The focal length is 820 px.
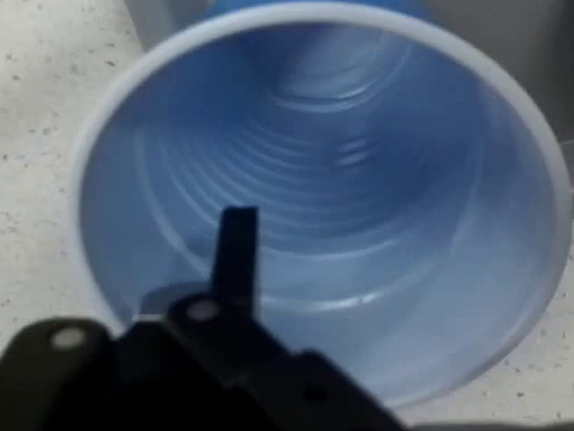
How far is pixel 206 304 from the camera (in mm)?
121

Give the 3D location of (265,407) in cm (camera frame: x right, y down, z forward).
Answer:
(-0.2, 2.1, 9.1)

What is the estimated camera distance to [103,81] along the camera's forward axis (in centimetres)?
26.7

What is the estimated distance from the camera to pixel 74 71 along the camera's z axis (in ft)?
0.870

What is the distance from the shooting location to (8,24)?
0.843 ft

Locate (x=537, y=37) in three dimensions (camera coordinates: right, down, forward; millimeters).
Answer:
(78, -55, 252)

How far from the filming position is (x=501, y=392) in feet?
1.104

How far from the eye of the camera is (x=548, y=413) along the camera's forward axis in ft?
1.120

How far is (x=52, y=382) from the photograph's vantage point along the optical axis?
10.3 cm

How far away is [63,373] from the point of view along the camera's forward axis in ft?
0.342

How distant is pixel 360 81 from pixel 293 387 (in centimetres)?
16.6

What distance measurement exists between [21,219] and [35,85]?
0.177 ft

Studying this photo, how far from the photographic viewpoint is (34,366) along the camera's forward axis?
0.348ft

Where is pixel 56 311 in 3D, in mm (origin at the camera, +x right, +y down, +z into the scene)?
(-89, 37, 320)
